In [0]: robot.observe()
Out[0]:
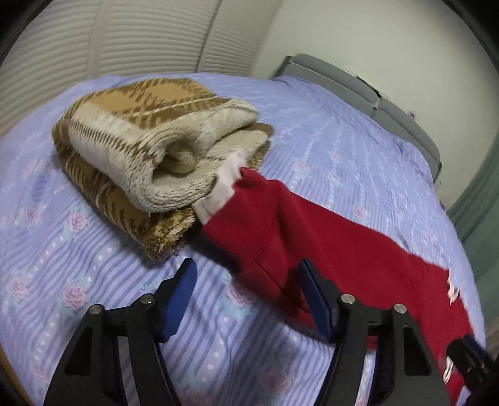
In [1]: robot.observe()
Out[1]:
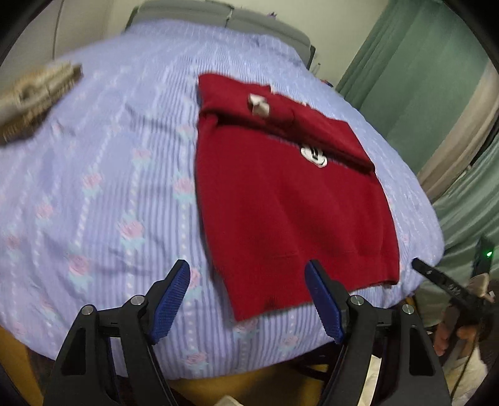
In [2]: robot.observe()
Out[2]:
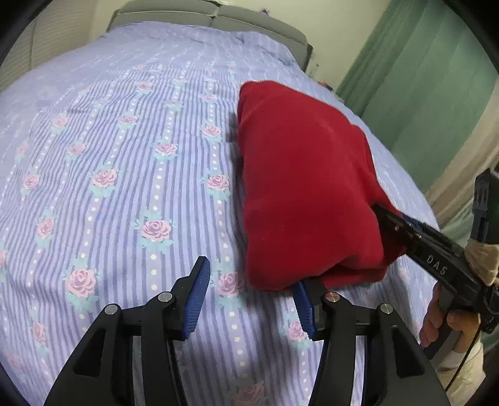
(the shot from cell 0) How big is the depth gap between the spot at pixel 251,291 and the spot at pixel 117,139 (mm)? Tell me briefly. 44 millimeters farther.
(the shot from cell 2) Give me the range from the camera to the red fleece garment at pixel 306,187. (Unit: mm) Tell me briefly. Estimated at 103 millimeters.
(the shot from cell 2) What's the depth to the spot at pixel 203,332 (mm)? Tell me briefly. Its depth is about 104 millimeters.
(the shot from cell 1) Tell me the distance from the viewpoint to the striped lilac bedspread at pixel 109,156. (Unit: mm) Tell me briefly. Roughly 164 millimeters.
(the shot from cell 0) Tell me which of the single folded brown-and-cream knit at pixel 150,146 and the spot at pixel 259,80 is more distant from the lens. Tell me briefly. It would be the spot at pixel 259,80.
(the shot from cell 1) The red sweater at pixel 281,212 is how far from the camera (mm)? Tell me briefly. Around 197 millimeters.
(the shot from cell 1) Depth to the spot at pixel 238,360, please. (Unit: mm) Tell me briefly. It's roughly 144 millimeters from the lens.
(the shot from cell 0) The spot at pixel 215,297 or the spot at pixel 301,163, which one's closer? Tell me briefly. The spot at pixel 215,297 is nearer.
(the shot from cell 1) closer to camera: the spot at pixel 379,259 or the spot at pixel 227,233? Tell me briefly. The spot at pixel 227,233 is closest.
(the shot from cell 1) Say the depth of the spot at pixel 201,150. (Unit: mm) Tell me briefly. About 195 millimeters.
